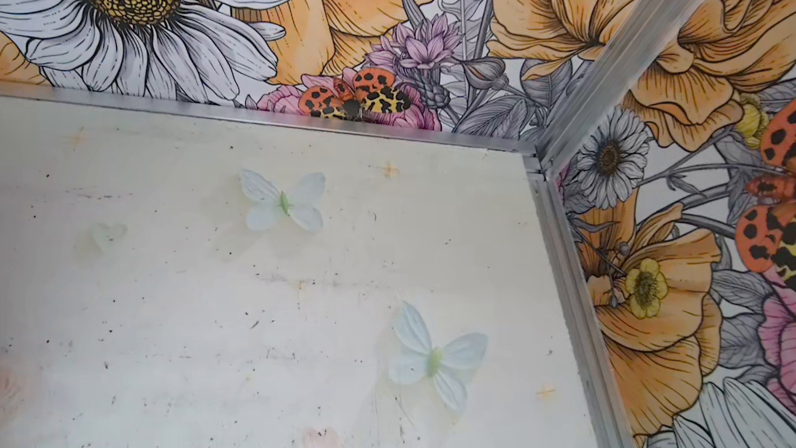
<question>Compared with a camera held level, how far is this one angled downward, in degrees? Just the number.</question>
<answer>54</answer>
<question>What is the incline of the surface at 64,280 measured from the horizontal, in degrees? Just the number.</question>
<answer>0</answer>
